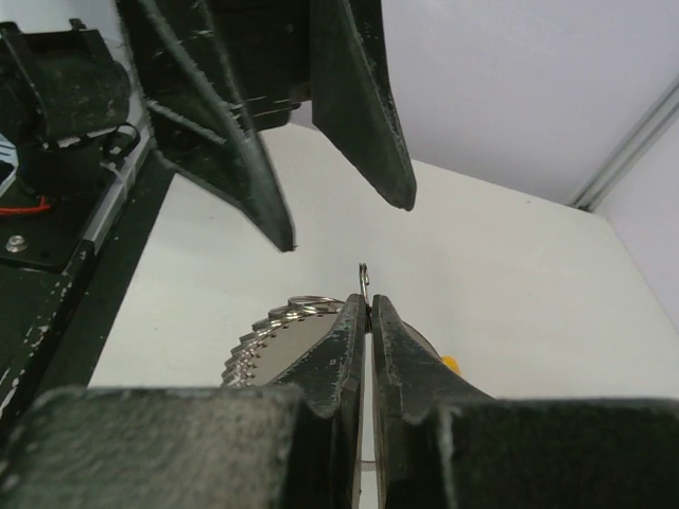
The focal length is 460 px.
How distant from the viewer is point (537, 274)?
604 millimetres

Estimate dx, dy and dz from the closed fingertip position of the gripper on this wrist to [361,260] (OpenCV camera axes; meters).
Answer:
(0.016, -0.011, 0.365)

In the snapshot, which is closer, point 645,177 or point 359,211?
point 359,211

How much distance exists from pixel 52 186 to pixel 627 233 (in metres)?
0.804

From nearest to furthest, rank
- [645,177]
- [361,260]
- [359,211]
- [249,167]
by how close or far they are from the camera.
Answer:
1. [249,167]
2. [361,260]
3. [359,211]
4. [645,177]

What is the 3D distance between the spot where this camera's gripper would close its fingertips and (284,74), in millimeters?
109

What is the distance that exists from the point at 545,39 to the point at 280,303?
0.544m

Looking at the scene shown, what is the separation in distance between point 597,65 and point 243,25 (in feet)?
2.236

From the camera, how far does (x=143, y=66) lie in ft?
0.530

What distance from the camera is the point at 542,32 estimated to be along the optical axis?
0.631 meters

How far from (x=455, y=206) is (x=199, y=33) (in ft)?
1.817

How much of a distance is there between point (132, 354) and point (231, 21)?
27.9 cm

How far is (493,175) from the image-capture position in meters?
0.807

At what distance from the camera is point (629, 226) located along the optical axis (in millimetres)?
731

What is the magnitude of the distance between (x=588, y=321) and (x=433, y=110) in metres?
0.392

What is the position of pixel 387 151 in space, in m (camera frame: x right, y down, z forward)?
(0.017, -0.036, 0.159)

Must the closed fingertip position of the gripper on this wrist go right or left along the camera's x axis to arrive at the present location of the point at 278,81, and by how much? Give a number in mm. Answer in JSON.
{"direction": "left", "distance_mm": 35}

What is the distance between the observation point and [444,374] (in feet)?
0.277

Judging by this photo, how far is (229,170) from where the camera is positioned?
0.158m

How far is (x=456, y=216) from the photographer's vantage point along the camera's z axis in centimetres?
63.8

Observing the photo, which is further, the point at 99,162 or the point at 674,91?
the point at 674,91

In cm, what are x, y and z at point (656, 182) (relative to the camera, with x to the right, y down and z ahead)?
(51.5, -11.6, 69.8)

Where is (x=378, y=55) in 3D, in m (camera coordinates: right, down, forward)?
(0.014, -0.071, 0.161)

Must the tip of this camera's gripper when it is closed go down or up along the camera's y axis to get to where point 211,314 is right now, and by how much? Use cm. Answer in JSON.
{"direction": "down", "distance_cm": 3.5}

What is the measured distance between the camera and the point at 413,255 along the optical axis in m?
0.549

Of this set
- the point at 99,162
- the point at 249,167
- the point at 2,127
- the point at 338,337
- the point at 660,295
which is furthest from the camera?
the point at 660,295

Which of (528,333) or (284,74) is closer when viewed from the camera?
(284,74)
